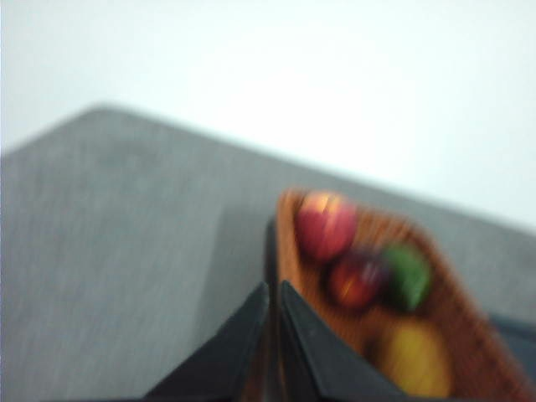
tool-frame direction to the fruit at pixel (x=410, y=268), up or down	down
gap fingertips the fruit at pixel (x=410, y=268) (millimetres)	301
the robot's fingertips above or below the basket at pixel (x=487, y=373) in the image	above
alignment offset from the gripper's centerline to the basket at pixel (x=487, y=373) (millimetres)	170 to the right; 166 down
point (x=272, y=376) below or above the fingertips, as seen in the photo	below
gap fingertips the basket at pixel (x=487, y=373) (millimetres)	272
